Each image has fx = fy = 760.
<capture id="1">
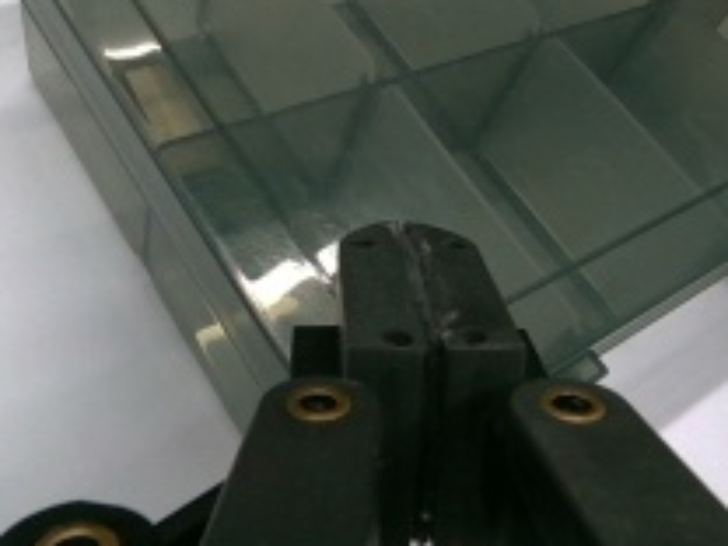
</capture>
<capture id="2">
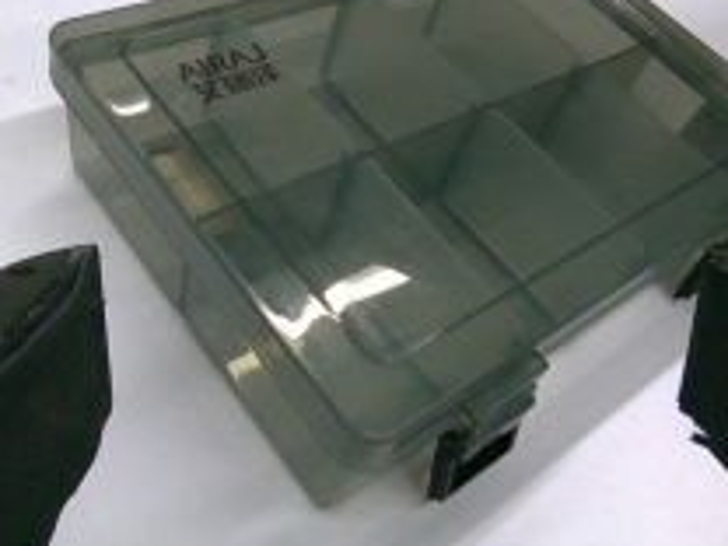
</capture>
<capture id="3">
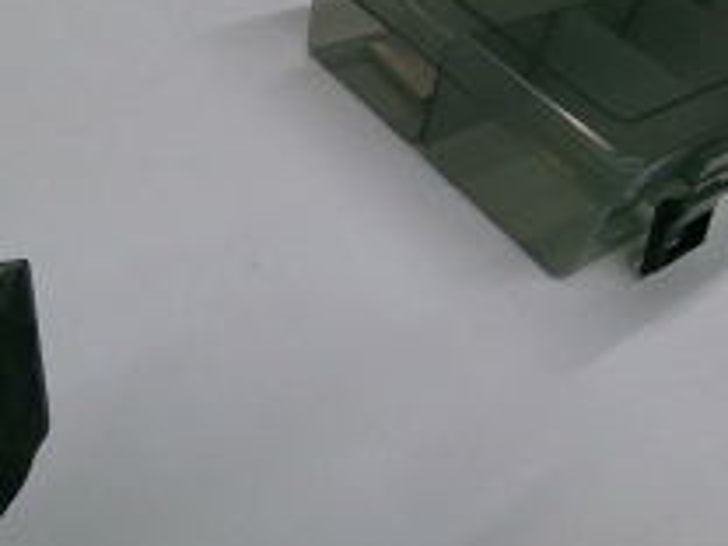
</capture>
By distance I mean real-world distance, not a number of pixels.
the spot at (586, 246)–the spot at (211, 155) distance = 0.111 m
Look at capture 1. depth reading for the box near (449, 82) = 0.167 m
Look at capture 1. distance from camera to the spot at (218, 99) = 0.136 m
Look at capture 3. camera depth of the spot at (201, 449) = 0.160 m
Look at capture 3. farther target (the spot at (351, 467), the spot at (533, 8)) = the spot at (533, 8)
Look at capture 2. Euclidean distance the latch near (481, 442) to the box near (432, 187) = 0.089 m
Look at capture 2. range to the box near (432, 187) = 0.233 m
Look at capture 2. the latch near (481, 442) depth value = 0.173 m
